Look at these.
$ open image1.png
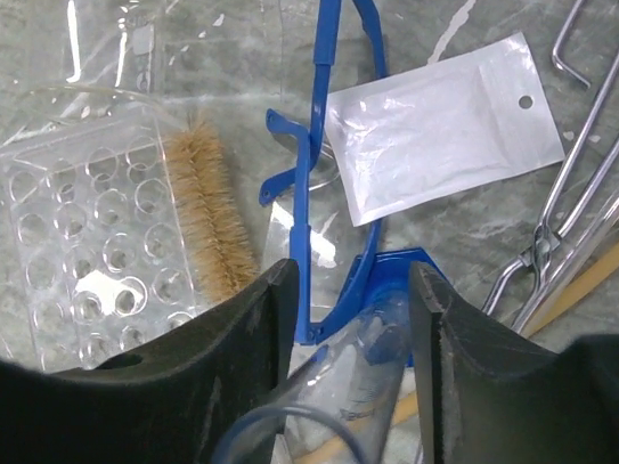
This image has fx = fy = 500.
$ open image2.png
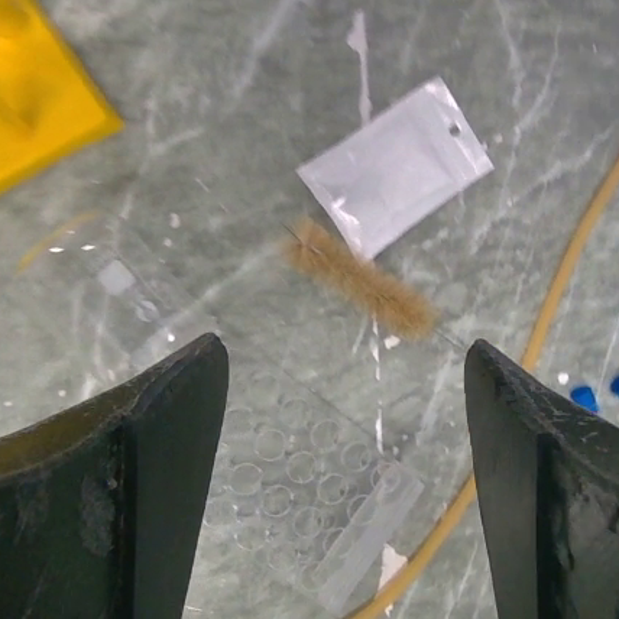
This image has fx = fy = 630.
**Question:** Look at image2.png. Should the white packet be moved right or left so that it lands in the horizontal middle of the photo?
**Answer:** left

